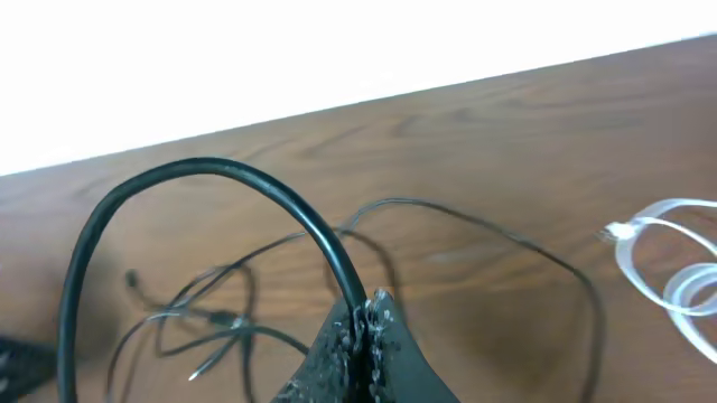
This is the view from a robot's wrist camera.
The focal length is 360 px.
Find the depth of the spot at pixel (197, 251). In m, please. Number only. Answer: 0.462
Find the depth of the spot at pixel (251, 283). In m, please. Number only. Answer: 0.414
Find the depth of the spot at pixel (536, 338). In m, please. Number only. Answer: 0.316
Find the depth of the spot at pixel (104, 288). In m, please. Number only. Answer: 0.456
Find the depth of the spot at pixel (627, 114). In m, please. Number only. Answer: 0.459
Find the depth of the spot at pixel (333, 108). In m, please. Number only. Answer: 0.603
